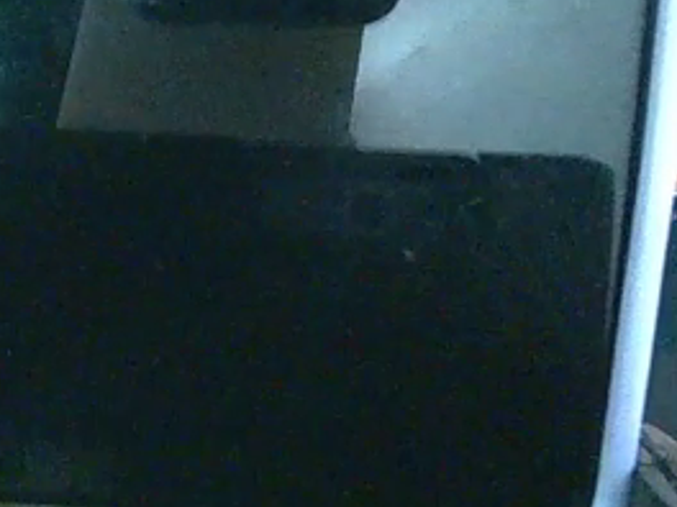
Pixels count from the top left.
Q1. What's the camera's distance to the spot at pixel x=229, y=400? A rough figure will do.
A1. 3 inches.

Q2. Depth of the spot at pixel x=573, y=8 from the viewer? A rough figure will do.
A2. 3 inches.

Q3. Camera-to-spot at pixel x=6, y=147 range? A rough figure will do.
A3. 3 inches.

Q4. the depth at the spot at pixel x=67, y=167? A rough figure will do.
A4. 3 inches.

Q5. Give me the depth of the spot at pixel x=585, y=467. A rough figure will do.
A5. 3 inches.

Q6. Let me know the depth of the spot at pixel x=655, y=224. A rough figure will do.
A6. 3 inches.

